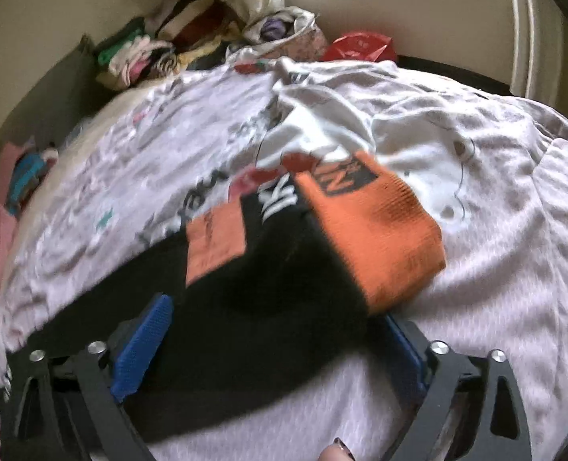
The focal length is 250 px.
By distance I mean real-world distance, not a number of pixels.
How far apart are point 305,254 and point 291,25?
1364mm

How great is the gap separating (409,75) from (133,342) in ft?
0.89

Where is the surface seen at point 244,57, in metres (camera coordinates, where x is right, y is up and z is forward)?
(-0.184, 0.868, 0.994)

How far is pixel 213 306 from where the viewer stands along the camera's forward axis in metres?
0.10

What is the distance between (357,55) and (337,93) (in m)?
1.07

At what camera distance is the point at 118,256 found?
0.16 m

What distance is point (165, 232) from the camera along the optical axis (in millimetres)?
156

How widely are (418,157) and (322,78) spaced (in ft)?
0.38

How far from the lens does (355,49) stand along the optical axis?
908mm

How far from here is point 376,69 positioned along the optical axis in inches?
6.79

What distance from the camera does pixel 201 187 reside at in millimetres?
167

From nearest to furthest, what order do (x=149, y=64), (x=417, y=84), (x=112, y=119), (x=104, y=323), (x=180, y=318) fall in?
(x=180, y=318), (x=104, y=323), (x=417, y=84), (x=112, y=119), (x=149, y=64)

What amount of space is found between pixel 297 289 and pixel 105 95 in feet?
6.42

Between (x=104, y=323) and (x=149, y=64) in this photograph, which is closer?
(x=104, y=323)

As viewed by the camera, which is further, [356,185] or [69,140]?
[69,140]

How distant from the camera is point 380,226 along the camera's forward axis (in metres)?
0.09

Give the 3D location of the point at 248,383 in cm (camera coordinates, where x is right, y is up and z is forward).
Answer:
(-1.3, -6.1, 8.2)

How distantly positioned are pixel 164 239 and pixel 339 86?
174mm

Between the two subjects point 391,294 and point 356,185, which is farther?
point 356,185

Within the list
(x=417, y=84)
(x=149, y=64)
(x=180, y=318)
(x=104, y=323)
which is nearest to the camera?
(x=180, y=318)

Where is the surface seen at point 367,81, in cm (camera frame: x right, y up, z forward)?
(7.0, 12.0, 16.4)

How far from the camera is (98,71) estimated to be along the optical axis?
1.08 m

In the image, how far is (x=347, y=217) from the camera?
0.10 meters
